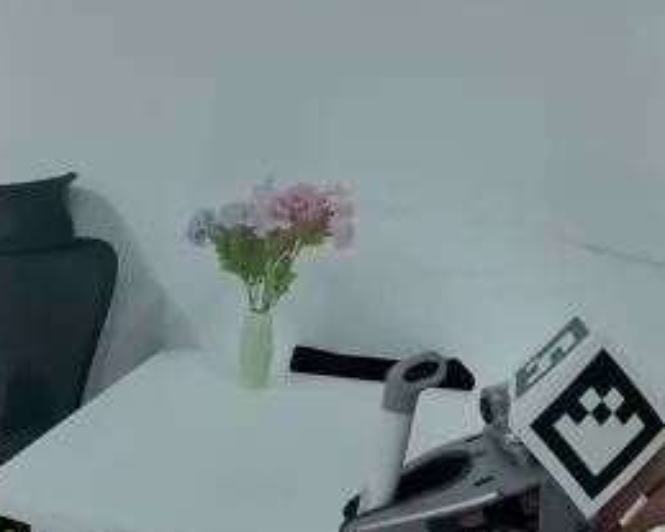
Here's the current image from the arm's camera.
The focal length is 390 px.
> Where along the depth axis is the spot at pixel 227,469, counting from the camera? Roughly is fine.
36 centimeters
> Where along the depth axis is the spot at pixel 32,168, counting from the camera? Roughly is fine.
75 centimeters
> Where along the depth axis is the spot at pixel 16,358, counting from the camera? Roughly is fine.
62 centimeters
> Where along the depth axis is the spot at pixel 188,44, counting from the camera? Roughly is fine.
77 centimeters
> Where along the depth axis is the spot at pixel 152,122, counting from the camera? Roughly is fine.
77 centimeters
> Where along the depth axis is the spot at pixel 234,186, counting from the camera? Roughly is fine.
79 centimeters
